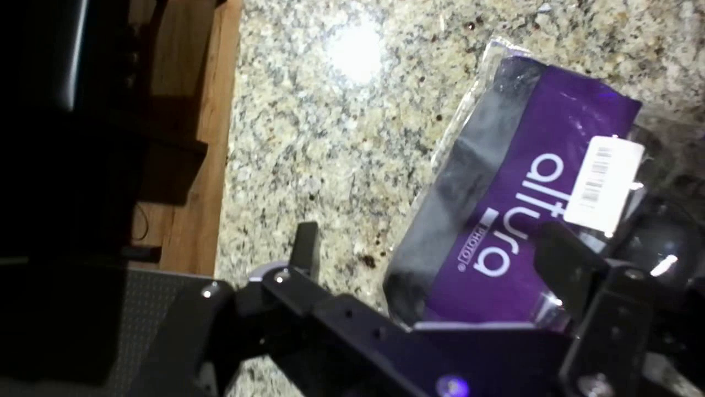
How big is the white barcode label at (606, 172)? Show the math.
Actual span ≈ 5.0 cm
Edges: (588, 227), (619, 138)
Apparent span = sqrt((619 - 588)^2 + (227 - 138)^2) = 94 px
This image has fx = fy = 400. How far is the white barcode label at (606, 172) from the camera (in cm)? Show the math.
Distance from the camera = focal length * actual span / apparent span = 400 * 5.0 / 94 = 21.3 cm
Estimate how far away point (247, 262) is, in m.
0.328
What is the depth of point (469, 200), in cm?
25.9
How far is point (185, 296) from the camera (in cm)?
10.4
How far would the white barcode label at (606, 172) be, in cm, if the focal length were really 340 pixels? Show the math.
Distance from the camera = focal length * actual span / apparent span = 340 * 5.0 / 94 = 18.1 cm
